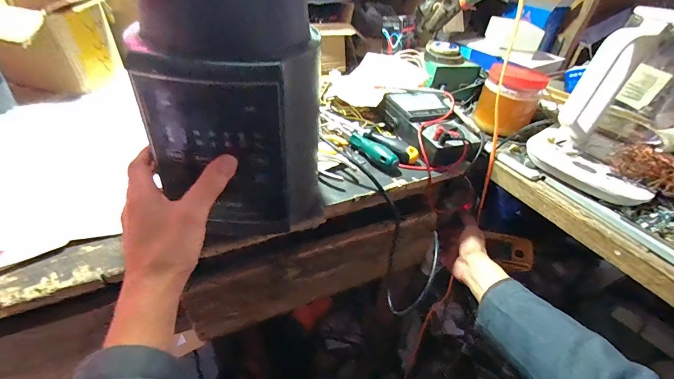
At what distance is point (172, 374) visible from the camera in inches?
9.70

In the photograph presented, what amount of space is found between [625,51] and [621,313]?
0.546 m

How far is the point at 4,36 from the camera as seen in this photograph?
47.7 centimetres

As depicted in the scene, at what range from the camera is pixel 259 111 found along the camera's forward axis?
0.278m

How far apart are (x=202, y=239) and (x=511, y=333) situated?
1.309ft

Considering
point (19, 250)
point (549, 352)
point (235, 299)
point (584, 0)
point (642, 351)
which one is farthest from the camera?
point (584, 0)

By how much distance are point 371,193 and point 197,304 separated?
0.276 meters

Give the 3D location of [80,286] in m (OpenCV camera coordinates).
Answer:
(-0.255, 0.097, 0.329)

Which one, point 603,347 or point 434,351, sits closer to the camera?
point 603,347

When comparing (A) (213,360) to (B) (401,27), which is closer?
(B) (401,27)

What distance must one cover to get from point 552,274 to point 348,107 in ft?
2.039

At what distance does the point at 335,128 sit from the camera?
0.558 meters

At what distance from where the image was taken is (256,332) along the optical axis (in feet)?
2.714

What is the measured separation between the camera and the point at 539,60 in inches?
29.45

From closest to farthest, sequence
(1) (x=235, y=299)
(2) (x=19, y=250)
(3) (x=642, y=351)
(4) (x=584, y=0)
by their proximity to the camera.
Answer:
(2) (x=19, y=250) → (1) (x=235, y=299) → (3) (x=642, y=351) → (4) (x=584, y=0)

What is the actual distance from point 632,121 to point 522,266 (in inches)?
15.15

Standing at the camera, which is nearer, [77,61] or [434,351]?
[77,61]

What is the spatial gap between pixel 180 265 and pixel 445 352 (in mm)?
894

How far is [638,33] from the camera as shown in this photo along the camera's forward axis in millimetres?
404

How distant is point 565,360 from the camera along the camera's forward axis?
0.370 m

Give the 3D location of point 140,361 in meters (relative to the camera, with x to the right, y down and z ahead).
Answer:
(-0.137, 0.119, 0.230)

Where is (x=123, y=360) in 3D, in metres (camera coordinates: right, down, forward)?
(-0.145, 0.116, 0.225)

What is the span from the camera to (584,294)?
2.398ft
